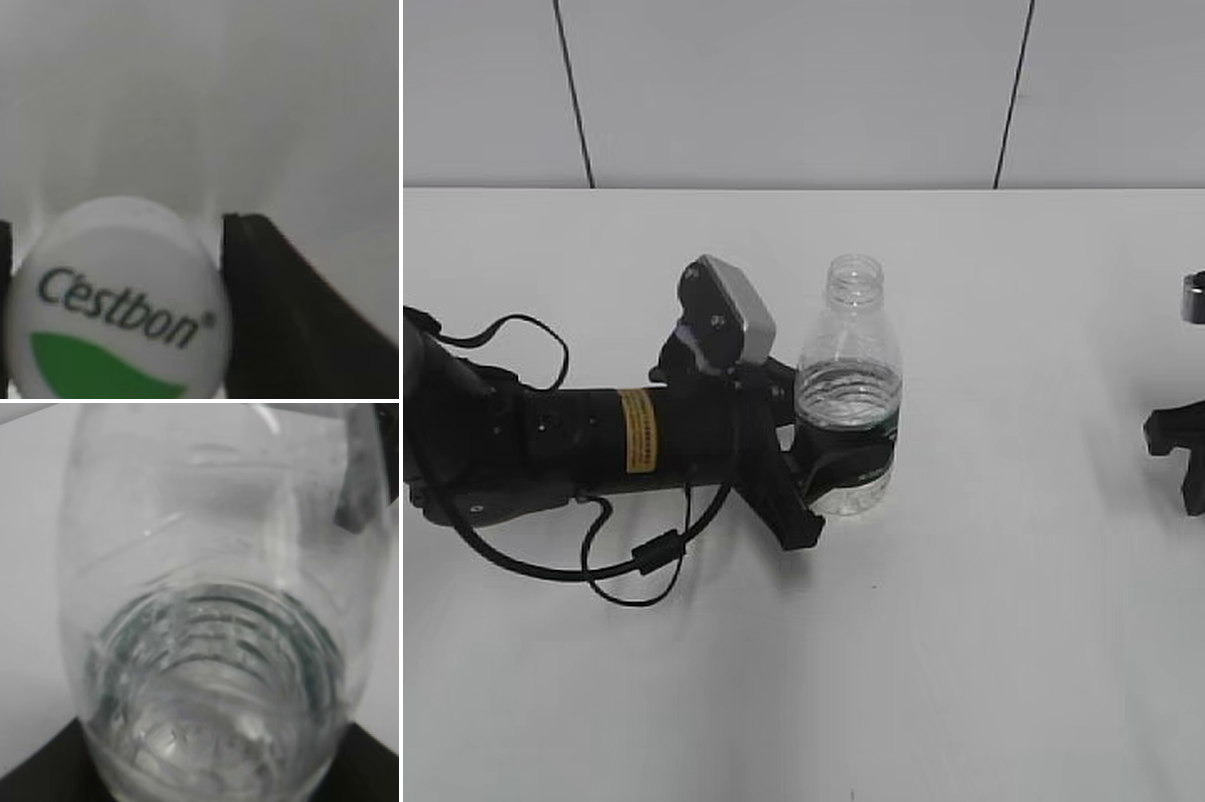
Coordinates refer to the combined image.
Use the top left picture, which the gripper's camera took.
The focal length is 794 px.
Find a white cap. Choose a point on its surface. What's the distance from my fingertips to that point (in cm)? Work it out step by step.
Where the fingertips would meet: pixel (119, 278), depth ≈ 12.1 cm
White cap: pixel (116, 323), depth ≈ 10.8 cm
Ahead = object depth − fingertip depth = 10.8 − 12.1 = -1.3 cm
Right of the fingertips ≈ 0.0 cm
Down from the fingertips ≈ 0.3 cm
Straight-line distance = √(ahead² + right² + down²) = √((-1.3)² + 0.0² + 0.3²) = 1.3 cm
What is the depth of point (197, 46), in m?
0.121
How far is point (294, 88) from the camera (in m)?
0.123
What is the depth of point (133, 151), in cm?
12.5
